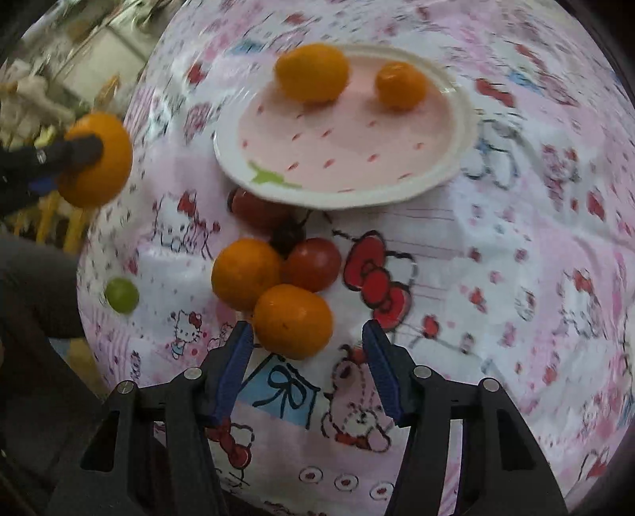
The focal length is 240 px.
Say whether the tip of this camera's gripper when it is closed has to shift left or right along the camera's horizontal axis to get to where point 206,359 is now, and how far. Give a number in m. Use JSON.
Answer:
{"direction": "left", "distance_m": 0.040}

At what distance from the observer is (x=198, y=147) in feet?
0.621

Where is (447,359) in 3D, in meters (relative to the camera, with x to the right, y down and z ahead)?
(0.073, 0.050, 0.107)

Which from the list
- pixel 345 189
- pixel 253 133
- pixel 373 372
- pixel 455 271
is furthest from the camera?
pixel 253 133

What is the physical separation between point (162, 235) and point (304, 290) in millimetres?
139

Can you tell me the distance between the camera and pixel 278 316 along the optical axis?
0.388ft

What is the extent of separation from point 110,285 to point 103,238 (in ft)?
0.241

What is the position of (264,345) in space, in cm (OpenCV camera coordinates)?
(-2.3, 4.4, 12.5)

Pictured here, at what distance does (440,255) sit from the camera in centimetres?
12.4

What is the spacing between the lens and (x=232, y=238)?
17.1cm

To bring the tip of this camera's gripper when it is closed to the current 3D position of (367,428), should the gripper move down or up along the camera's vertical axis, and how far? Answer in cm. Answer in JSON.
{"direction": "down", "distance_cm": 5.3}

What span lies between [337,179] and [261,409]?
154 mm

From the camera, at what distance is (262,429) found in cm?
12.5

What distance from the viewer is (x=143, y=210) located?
0.188 m

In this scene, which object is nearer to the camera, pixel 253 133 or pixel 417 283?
pixel 417 283

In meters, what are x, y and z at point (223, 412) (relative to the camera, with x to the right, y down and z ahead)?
(-0.028, 0.050, 0.068)

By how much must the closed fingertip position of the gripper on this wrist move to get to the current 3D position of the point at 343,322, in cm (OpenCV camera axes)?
(2.0, -0.3, 0.6)

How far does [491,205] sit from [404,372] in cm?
12.4

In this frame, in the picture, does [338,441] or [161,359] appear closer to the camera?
[338,441]

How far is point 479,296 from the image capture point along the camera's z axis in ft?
0.362

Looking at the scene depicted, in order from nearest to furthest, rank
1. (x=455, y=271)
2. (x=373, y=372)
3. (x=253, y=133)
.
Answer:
(x=373, y=372) < (x=455, y=271) < (x=253, y=133)

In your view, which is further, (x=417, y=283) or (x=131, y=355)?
(x=131, y=355)

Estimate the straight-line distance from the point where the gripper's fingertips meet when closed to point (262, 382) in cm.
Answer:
4.6

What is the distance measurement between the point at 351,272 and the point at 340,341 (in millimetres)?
41

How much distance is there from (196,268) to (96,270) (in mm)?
143

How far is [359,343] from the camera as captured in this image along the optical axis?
0.421 ft

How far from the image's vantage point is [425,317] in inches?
4.72
